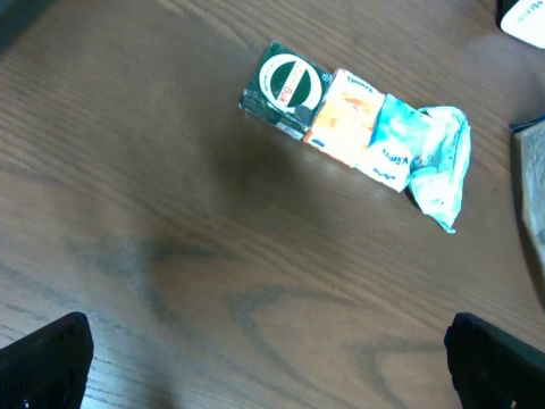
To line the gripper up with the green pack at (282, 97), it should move 0.013 m right and 0.018 m up.
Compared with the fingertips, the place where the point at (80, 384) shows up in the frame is lower.
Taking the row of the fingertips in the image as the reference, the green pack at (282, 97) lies above it.
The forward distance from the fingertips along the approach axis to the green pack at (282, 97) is 0.241 m.
